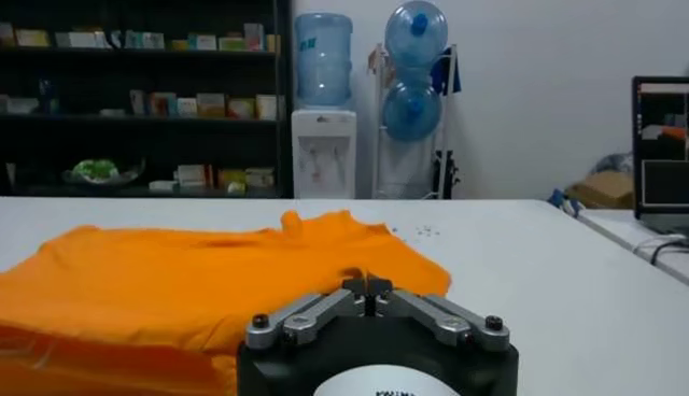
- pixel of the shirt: (194,280)
